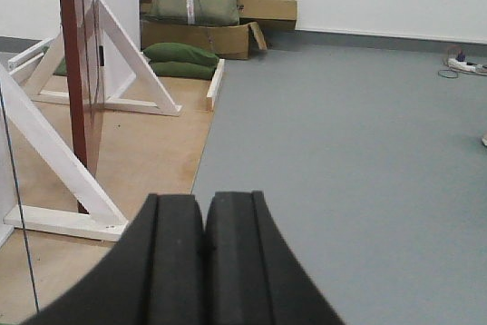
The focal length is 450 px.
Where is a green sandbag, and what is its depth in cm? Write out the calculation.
Position in the image: (165, 52)
Endpoints: (144, 50), (216, 56)
Apparent size = √((216 - 144)² + (56 - 50)²) = 72 px
Real size ≈ 44.7 cm
Depth = focal length · real size / apparent size = 450 · 44.7 / 72 = 279.4 cm
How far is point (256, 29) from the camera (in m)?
3.182
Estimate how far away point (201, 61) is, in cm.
273.0
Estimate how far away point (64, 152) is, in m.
1.352
